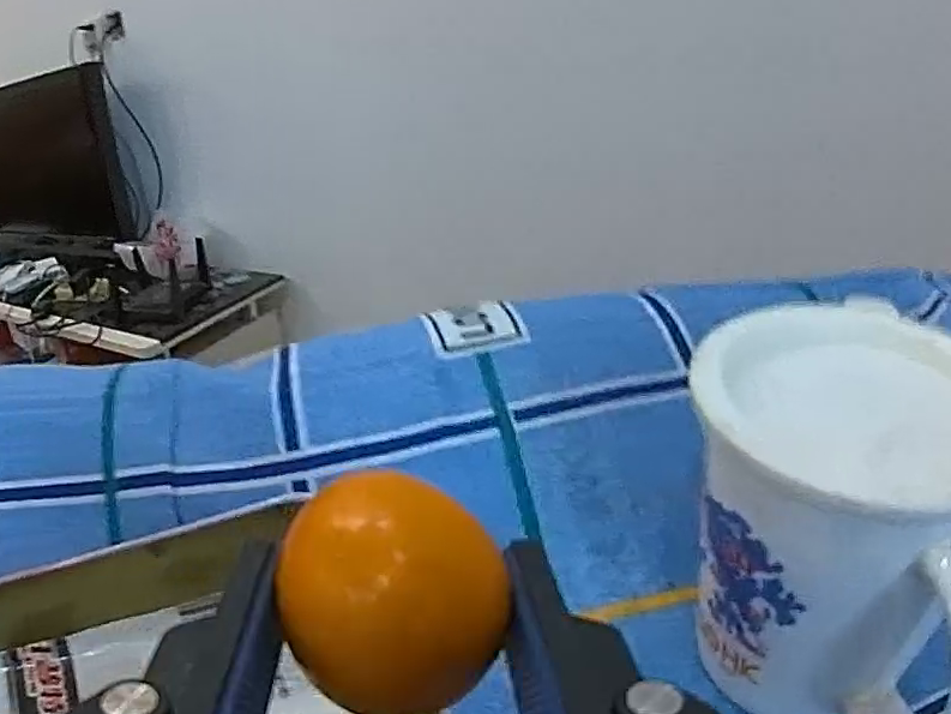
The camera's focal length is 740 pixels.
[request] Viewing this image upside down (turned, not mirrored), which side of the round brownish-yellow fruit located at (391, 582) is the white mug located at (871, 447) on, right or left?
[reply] left
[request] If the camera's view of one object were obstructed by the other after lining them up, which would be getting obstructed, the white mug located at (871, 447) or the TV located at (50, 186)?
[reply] the TV
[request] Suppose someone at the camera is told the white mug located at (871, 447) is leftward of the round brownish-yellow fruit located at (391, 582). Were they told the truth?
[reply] no
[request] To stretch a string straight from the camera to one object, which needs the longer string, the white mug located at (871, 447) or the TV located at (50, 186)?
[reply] the TV
